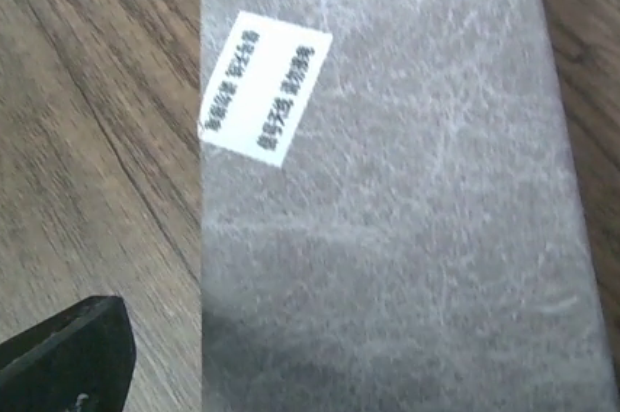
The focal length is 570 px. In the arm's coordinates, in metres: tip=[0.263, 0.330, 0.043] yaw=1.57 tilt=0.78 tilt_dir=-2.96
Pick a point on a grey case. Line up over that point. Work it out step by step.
Grey case: at (400, 293)
Going straight down, the gripper lands at: (391, 330)
Offset right in the picture ≈ 0.003 m
Offset up in the picture ≈ 0.006 m
Picture right, in the arm's axes = (cos(yaw), sin(yaw)) = (cos(1.57), sin(1.57)) = (0.001, 1.000)
Picture up, in the arm's axes = (-sin(yaw), cos(yaw)) = (-1.000, 0.001)
Move = offset right × picture right + offset up × picture up = 0.003 × (0.001, 1.000) + 0.006 × (-1.000, 0.001) = (-0.006, 0.003) m
Target = tip + move = (0.263, 0.330) + (-0.006, 0.003) = (0.257, 0.333) m
Distance to move = √((-0.006)² + 0.003²) = 0.007 m
Lined up before moving (within 0.02 m)? 0.007 < 0.02, so yes
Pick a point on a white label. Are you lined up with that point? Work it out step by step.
White label: at (270, 61)
Going straight down, the gripper lands at: (391, 330)
Offset right in the picture ≈ -0.021 m
Offset up in the picture ≈ 0.046 m
Picture right, in the arm's axes = (cos(yaw), sin(yaw)) = (cos(1.57), sin(1.57)) = (0.001, 1.000)
Picture up, in the arm's axes = (-sin(yaw), cos(yaw)) = (-1.000, 0.001)
Move = offset right × picture right + offset up × picture up = -0.021 × (0.001, 1.000) + 0.046 × (-1.000, 0.001) = (-0.046, -0.021) m
Target = tip + move = (0.263, 0.330) + (-0.046, -0.021) = (0.217, 0.309) m
Distance to move = √((-0.046)² + (-0.021)²) = 0.051 m
Lined up (within 0.02 m)? 0.051 ≥ 0.02, so no
